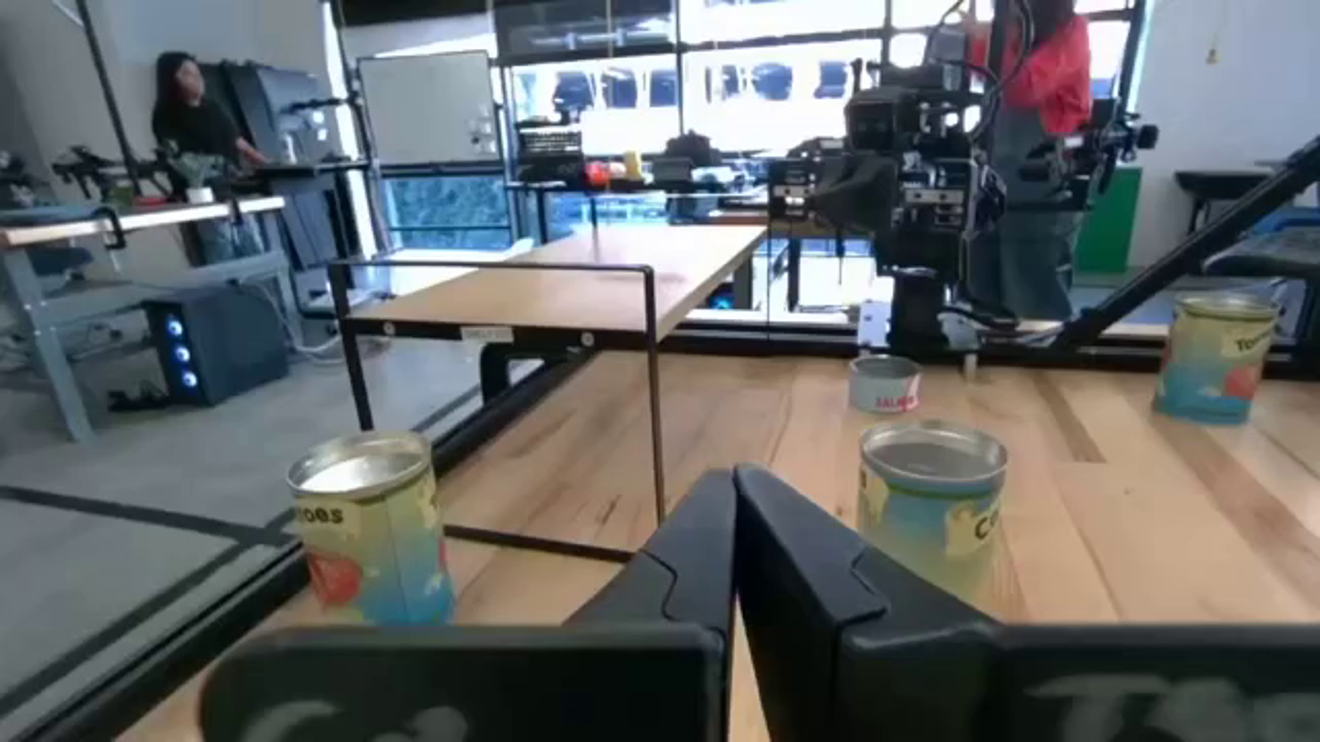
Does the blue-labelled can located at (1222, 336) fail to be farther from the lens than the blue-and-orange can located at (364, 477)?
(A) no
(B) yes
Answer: (A) no
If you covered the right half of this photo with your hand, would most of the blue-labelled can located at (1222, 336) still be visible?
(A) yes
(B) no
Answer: (B) no
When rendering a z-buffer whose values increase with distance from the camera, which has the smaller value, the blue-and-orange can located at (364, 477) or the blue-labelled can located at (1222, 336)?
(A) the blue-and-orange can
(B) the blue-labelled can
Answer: (A) the blue-and-orange can
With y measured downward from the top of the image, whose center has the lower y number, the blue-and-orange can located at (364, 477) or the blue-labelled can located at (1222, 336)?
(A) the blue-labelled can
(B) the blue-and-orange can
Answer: (A) the blue-labelled can
